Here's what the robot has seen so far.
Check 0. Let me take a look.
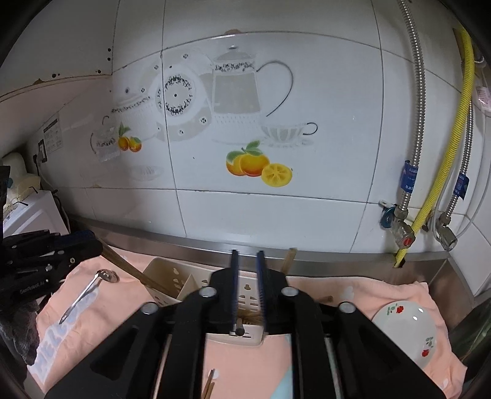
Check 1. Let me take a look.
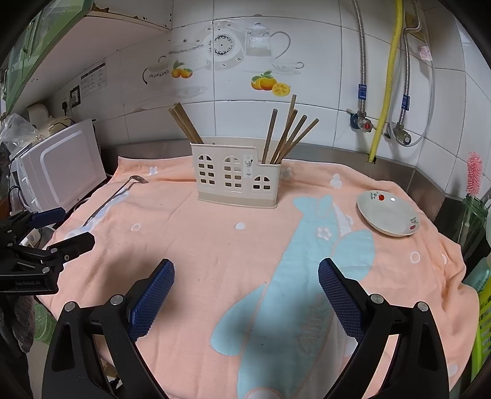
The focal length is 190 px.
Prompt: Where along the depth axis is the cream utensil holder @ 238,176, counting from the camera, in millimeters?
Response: approximately 398 millimetres

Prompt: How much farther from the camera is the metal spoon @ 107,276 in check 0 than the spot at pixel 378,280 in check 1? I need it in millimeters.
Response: 121 millimetres

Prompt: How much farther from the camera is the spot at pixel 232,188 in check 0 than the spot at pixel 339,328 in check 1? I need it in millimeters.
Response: 105 millimetres

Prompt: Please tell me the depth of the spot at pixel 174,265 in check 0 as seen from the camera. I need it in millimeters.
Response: approximately 288 millimetres

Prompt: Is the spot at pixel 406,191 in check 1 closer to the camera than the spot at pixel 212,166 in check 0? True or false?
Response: false

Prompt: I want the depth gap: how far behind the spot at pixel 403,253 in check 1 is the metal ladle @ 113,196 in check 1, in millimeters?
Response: approximately 158 millimetres

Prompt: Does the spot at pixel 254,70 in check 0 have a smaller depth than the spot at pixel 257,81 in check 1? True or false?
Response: true

